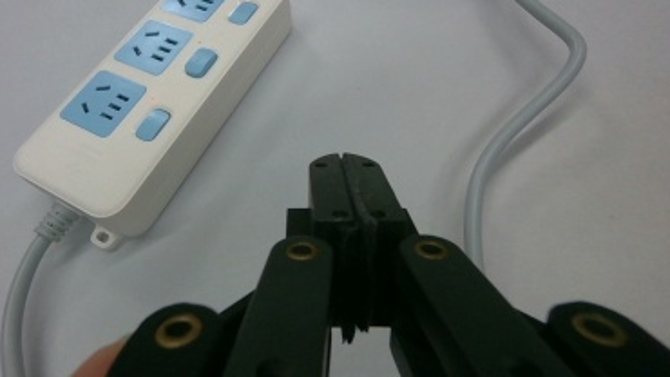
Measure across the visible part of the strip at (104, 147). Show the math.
Real span ≈ 7.5 cm
Edges: (58, 108), (168, 202)
Span in pixels = √((168 - 58)² + (202 - 108)²) = 145 px
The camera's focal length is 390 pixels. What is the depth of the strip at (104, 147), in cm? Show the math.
Distance from the camera = focal length · real span / span in pixels = 390 · 7.5 / 145 = 20.2 cm
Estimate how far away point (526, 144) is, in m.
0.201
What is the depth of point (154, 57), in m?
0.212
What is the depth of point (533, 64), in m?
0.226
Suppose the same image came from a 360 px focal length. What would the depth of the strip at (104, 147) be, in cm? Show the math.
Distance from the camera = focal length · real span / span in pixels = 360 · 7.5 / 145 = 18.6 cm
